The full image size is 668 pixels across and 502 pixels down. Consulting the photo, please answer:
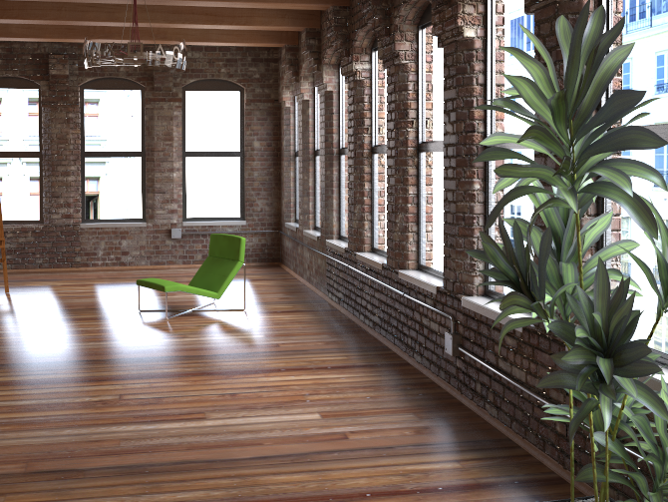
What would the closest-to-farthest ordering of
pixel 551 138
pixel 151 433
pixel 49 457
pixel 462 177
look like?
pixel 551 138 → pixel 49 457 → pixel 151 433 → pixel 462 177

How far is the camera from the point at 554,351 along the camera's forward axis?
181 inches

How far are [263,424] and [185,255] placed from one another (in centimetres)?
816

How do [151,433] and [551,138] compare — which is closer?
[551,138]

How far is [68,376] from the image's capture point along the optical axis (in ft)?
21.7

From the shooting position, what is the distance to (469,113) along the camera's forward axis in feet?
19.1

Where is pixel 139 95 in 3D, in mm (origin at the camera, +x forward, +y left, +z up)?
(13100, 2928, 2334)

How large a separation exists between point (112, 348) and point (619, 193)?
5.63 m

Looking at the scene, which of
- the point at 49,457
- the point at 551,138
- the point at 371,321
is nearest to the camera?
the point at 551,138

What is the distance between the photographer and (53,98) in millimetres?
12631

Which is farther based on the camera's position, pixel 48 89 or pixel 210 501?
pixel 48 89

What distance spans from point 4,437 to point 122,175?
838cm

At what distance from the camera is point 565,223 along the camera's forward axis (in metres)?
3.42

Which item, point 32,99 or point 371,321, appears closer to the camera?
point 371,321

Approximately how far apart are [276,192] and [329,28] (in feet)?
16.5

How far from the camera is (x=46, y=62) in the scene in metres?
12.6

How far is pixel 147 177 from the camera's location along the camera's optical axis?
43.1 feet

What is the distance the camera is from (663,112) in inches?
154

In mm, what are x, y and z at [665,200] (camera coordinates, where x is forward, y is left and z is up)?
(3877, -1450, 224)

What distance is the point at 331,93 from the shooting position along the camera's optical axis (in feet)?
32.9

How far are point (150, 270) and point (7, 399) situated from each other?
6.99 metres

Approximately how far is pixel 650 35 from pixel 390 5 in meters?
3.54

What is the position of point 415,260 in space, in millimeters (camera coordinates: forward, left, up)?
(7344, -672, -79)
